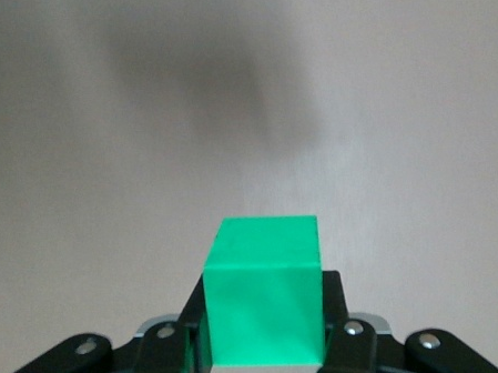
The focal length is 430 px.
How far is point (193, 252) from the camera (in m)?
0.318
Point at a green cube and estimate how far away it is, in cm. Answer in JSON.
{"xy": [263, 279], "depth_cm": 12.3}
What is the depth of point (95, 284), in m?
0.315
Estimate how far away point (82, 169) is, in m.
0.307
